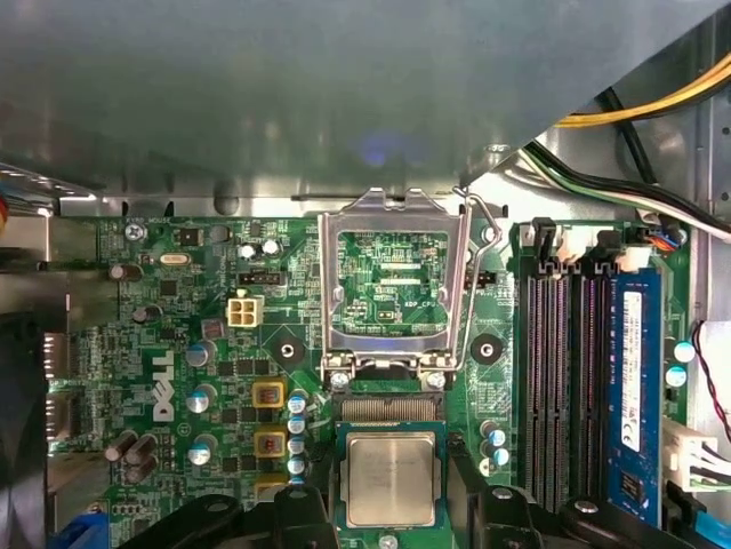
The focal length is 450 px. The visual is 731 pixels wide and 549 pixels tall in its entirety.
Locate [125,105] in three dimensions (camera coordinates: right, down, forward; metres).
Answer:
(-0.042, -0.030, 0.077)

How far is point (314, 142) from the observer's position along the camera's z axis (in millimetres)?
100

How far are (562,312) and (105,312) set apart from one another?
0.546 feet

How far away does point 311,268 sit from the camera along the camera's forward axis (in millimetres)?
169

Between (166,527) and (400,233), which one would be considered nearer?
(166,527)

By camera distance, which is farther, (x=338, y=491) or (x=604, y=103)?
(x=604, y=103)

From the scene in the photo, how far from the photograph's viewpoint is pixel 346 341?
165mm

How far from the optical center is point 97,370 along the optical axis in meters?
0.167

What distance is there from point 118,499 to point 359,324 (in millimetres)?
112

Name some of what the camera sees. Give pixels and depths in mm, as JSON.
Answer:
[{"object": "motherboard", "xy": [206, 333], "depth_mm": 163}, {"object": "socket", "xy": [388, 410], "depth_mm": 168}, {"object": "cpu", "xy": [391, 478], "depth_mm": 148}, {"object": "blue module", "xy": [633, 389], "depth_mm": 152}]

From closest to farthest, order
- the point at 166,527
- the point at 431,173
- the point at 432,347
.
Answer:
the point at 166,527 < the point at 431,173 < the point at 432,347

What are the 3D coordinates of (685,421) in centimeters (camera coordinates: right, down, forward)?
(12.6, 5.6, 17.6)

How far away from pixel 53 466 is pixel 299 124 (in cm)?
14.8

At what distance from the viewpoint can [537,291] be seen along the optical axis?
0.556 feet

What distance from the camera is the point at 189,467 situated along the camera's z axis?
16.8cm

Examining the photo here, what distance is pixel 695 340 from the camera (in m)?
0.183

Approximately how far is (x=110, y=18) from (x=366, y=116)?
0.043 m

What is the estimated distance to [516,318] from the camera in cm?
17.2
